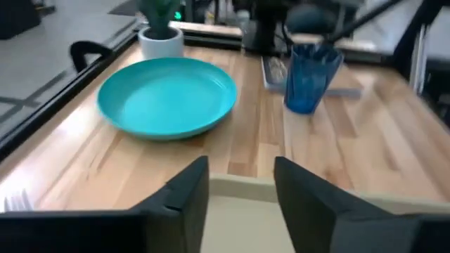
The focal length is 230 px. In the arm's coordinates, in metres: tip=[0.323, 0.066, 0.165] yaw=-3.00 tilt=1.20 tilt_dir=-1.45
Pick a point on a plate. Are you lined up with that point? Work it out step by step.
Plate: at (167, 98)
Going straight down, the gripper lands: below the image
Offset right in the image ≈ -0.121 m
Offset up in the image ≈ 0.302 m
Image right, in the arm's axes = (cos(yaw), sin(yaw)) = (cos(-3.00), sin(-3.00)) = (-0.990, -0.141)
Image up, in the arm's axes = (-sin(yaw), cos(yaw)) = (0.141, -0.990)
Move = offset right × image right + offset up × image up = -0.121 × (-0.990, -0.141) + 0.302 × (0.141, -0.990) = (0.162, -0.282) m
Goal = tip + move = (0.323, 0.066) + (0.162, -0.282) = (0.485, -0.216) m
Distance to move = √(0.162² + (-0.282)²) = 0.325 m
Lined up (within 0.02 m)? 0.325 ≥ 0.02, so no
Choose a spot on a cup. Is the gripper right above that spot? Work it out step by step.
Cup: at (309, 77)
Going straight down, the gripper lands: below the image
Offset right in the image ≈ 0.136 m
Offset up in the image ≈ 0.284 m
Image right, in the arm's axes = (cos(yaw), sin(yaw)) = (cos(-3.00), sin(-3.00)) = (-0.990, -0.141)
Image up, in the arm's axes = (-sin(yaw), cos(yaw)) = (0.141, -0.990)
Move = offset right × image right + offset up × image up = 0.136 × (-0.990, -0.141) + 0.284 × (0.141, -0.990) = (-0.095, -0.300) m
Goal = tip + move = (0.323, 0.066) + (-0.095, -0.300) = (0.228, -0.234) m
Distance to move = √((-0.095)² + (-0.300)²) = 0.315 m
Lined up (within 0.02 m)? 0.315 ≥ 0.02, so no
